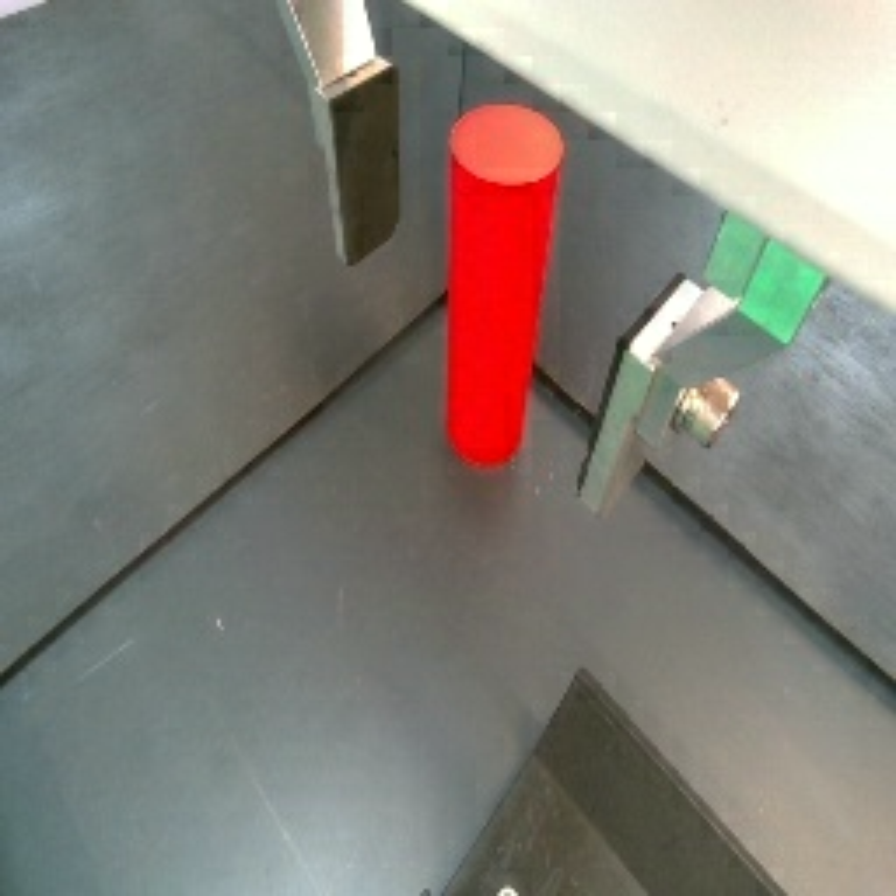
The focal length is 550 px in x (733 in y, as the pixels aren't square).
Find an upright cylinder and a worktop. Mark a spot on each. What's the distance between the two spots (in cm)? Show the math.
Upright cylinder: at (498, 288), depth: about 25.8 cm
Worktop: at (246, 666), depth: about 28.6 cm
Gap across the image: about 19.2 cm
Depth gap = 28.6 - 25.8 = 2.8 cm
Straight-line distance = sqrt(gap across the image^2 + depth gap^2) = sqrt(19.2^2 + 2.8^2) = 19.4 cm
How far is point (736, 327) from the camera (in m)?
0.092
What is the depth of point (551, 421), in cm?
36.1
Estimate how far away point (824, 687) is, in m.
0.281
